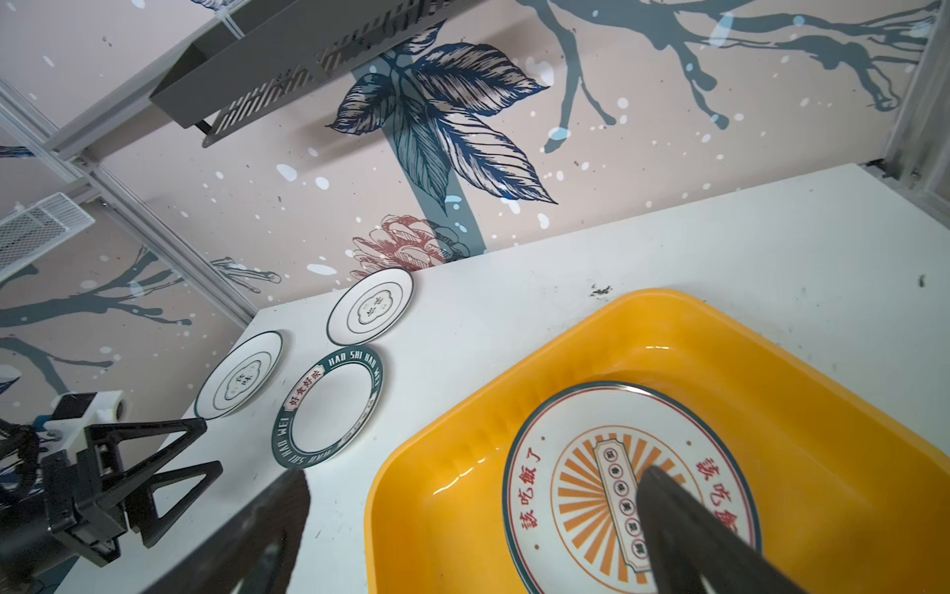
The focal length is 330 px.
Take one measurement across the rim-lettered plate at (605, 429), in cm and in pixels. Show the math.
Physical size ~ 18.3 cm
Opposite edges: (505, 531), (725, 446)
Size in pixels = sqrt((725 - 505)**2 + (531 - 446)**2) = 236 px
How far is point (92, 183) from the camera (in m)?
0.596
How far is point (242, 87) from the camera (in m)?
0.337
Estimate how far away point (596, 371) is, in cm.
35.6
